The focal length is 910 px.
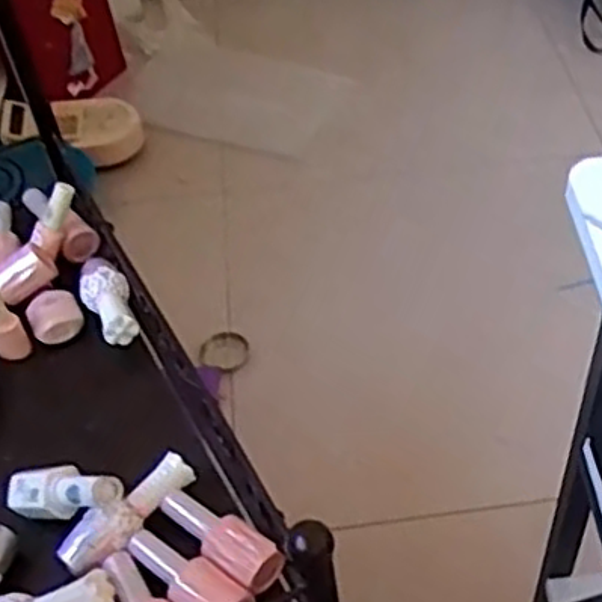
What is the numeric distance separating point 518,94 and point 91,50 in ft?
2.900

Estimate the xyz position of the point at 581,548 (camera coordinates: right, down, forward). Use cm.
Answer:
(28.0, 24.7, 87.2)

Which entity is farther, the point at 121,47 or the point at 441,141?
the point at 121,47

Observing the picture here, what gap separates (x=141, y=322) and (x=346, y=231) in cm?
100.1

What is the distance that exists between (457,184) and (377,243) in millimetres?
215

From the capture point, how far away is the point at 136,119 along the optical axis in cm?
185.9

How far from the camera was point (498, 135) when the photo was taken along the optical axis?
177.4 centimetres

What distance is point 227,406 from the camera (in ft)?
4.748

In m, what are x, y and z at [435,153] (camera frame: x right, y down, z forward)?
(0.258, -0.283, 1.740)

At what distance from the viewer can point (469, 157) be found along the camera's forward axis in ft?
5.670

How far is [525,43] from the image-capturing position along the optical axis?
2.066 m

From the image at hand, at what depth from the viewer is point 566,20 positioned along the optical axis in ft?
6.974

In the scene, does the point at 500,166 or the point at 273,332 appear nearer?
the point at 273,332

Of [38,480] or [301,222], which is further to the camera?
[301,222]

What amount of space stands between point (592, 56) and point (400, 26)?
0.477m

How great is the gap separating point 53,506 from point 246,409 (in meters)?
0.880

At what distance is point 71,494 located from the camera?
562 mm

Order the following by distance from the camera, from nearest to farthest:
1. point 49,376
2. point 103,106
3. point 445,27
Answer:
point 49,376
point 103,106
point 445,27

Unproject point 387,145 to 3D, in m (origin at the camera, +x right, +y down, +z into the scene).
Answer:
(0.168, -0.299, 1.765)

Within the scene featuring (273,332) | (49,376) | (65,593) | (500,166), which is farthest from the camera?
(500,166)

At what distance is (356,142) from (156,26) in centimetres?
61.8

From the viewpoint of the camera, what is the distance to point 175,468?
57.9 centimetres

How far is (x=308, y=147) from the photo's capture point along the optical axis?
1.796m
